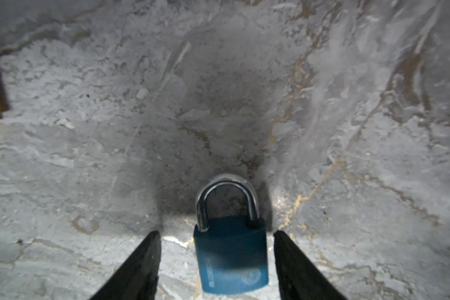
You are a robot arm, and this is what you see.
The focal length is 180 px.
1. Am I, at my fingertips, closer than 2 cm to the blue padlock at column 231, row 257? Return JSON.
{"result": true}
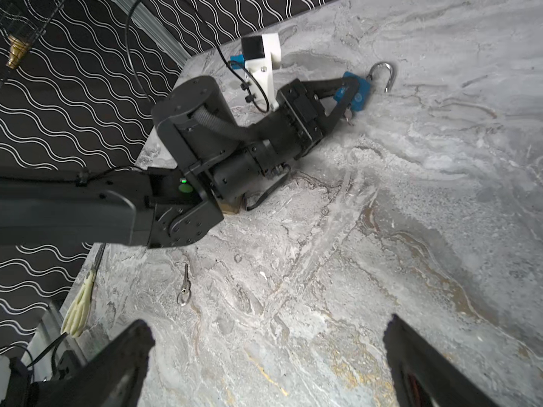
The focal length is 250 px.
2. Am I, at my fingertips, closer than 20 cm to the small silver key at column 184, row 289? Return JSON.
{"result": false}
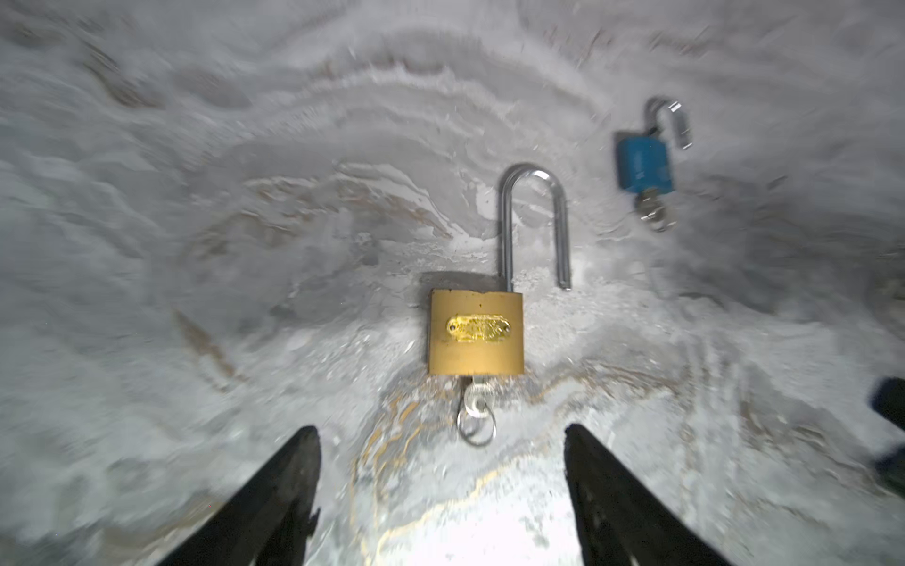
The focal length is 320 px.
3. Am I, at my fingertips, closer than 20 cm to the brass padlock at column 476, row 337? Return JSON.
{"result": true}
